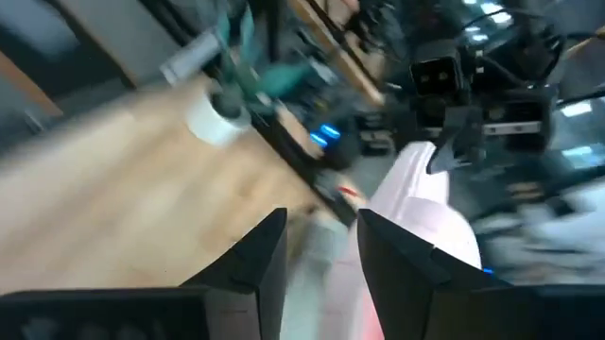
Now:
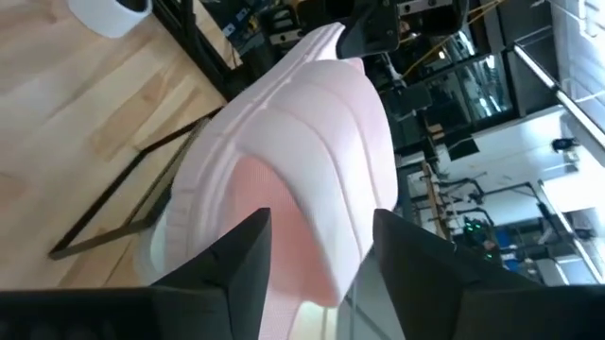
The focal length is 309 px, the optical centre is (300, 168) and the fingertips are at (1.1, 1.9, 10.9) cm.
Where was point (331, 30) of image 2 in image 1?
[424, 153]
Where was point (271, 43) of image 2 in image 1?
[362, 139]
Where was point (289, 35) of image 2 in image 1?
[379, 134]
